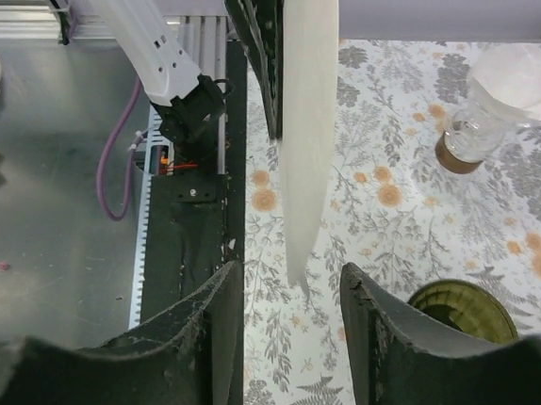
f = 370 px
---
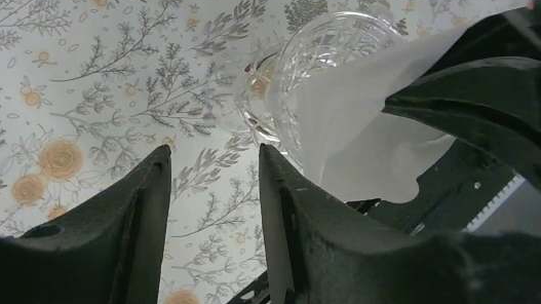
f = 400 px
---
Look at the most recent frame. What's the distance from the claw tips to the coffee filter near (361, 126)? Roughly 0.10 metres.
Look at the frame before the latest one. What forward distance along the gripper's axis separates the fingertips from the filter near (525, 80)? 0.30 metres ahead.
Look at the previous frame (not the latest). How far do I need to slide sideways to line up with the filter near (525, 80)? Probably 0.26 metres right.
